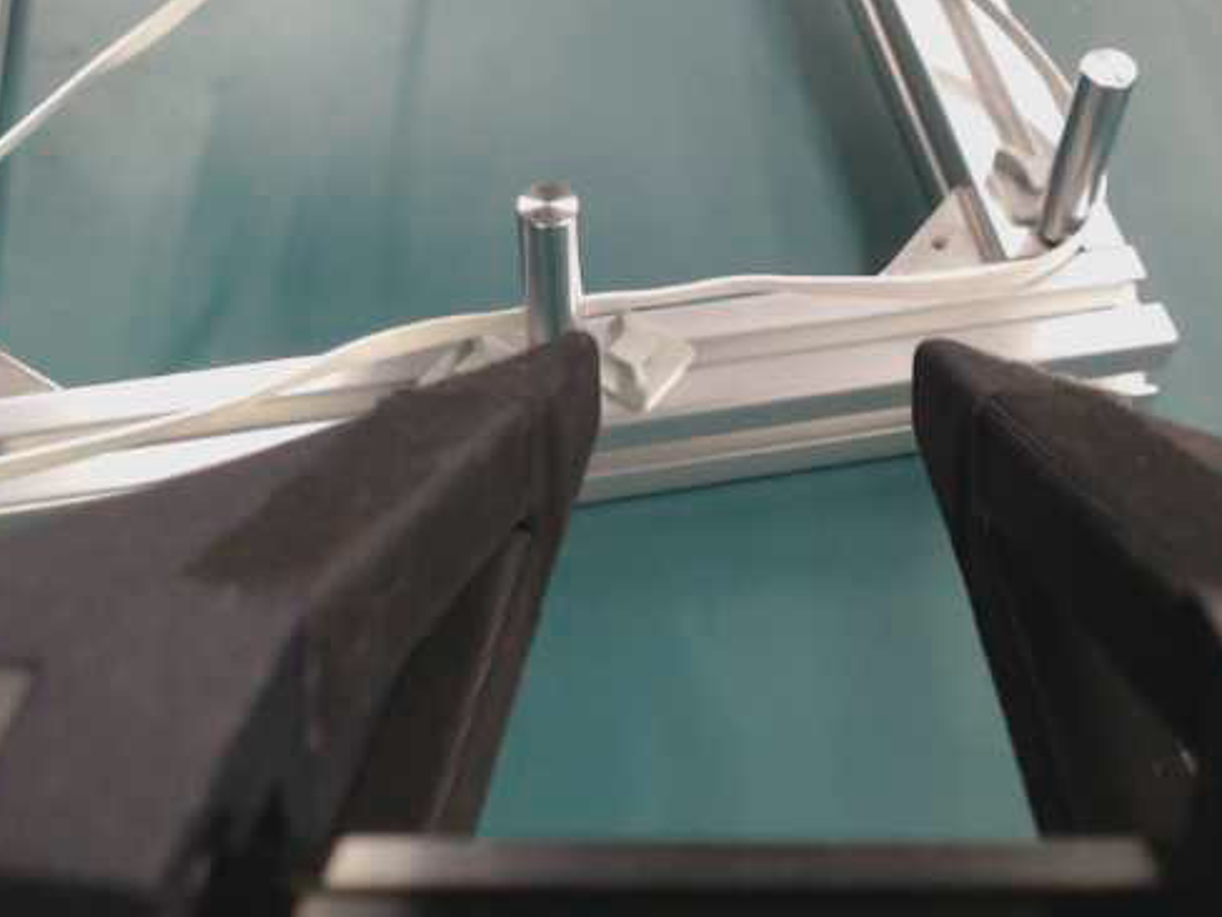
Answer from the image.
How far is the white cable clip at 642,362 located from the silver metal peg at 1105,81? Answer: 11.5 centimetres
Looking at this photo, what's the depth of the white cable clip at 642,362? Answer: Around 34.4 centimetres.
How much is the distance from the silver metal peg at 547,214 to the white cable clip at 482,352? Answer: roughly 5.3 centimetres
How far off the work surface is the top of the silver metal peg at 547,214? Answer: Its top is 8.1 centimetres up.
